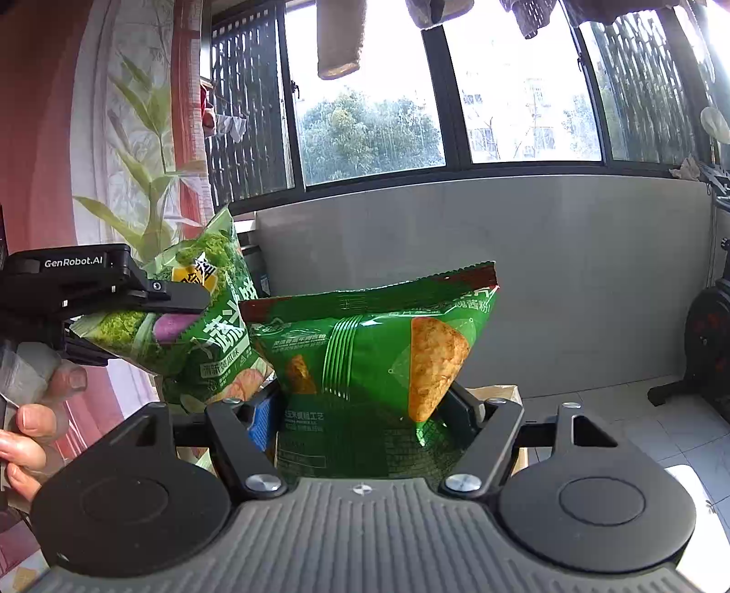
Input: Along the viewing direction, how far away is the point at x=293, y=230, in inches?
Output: 57.3
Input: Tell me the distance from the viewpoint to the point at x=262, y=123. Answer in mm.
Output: 1518
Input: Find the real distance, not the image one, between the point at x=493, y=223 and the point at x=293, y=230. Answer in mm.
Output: 847
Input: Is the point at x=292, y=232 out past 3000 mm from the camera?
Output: no
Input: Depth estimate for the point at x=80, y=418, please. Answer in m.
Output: 0.419
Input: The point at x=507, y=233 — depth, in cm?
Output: 125.4
